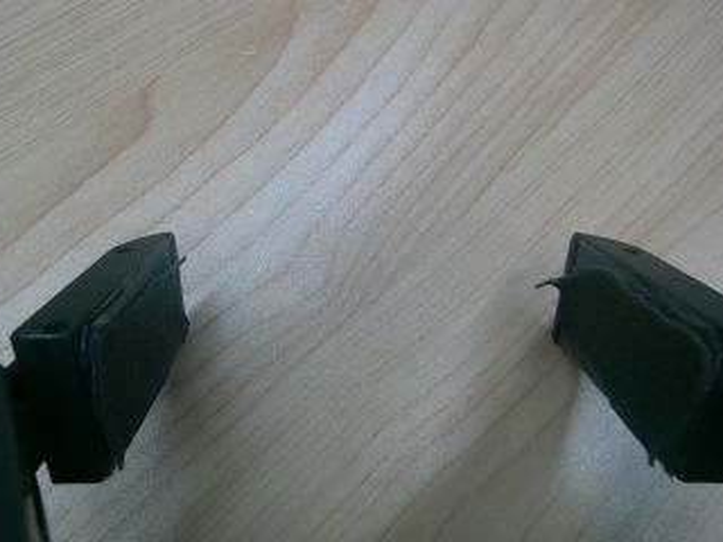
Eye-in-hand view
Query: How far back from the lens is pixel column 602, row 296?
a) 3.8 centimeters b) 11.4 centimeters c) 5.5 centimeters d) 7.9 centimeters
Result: d
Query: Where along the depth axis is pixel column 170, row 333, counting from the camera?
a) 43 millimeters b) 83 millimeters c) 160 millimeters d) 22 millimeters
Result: b
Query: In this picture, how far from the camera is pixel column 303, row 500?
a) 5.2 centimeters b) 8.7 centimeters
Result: b
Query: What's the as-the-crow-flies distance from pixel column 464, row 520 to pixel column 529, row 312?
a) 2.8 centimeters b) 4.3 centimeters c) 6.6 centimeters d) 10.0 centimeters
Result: b
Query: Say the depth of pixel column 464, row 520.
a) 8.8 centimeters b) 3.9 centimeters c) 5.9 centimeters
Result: a
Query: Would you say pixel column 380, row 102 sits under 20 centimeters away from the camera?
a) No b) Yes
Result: b
